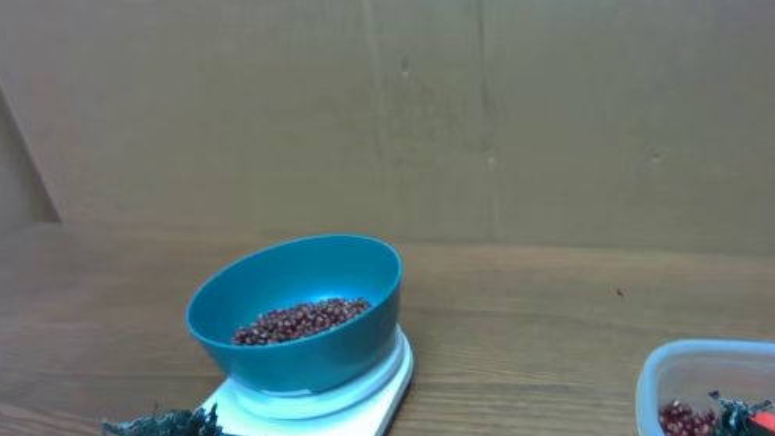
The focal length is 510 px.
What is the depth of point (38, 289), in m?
0.672
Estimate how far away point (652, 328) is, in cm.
47.1
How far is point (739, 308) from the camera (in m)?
0.488
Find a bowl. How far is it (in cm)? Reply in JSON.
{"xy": [317, 268], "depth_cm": 47.7}
